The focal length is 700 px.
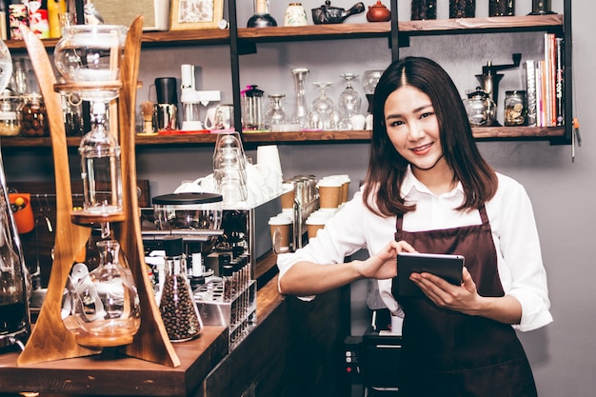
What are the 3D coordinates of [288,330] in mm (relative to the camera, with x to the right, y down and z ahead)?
(-28, 403, 2141)

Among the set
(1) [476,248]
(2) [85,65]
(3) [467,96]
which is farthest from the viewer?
(3) [467,96]

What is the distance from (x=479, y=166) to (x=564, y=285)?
5.10 feet

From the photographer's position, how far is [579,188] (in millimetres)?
3221

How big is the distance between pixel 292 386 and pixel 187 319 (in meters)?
0.78

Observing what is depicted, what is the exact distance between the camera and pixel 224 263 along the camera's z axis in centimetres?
188

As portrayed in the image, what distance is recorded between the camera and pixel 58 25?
338 cm

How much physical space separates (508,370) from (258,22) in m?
1.92

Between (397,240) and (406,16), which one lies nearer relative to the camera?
(397,240)

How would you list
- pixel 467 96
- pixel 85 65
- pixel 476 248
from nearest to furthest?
pixel 85 65, pixel 476 248, pixel 467 96

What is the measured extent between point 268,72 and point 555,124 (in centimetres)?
136

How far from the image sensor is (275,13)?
3.41 meters

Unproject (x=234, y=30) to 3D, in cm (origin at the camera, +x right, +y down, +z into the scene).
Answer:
(-28, -74, 311)

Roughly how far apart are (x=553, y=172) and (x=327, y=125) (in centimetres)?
107

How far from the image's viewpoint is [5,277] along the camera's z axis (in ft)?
4.91

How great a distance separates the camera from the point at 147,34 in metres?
3.20

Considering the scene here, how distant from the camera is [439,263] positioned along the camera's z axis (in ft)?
5.44

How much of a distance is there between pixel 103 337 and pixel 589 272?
8.32 ft

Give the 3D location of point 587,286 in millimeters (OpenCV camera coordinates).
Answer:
(1340, 405, 3254)

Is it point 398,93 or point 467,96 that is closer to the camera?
point 398,93

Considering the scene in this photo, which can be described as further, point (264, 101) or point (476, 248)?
point (264, 101)

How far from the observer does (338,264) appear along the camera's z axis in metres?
2.02

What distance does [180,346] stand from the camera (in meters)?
1.48
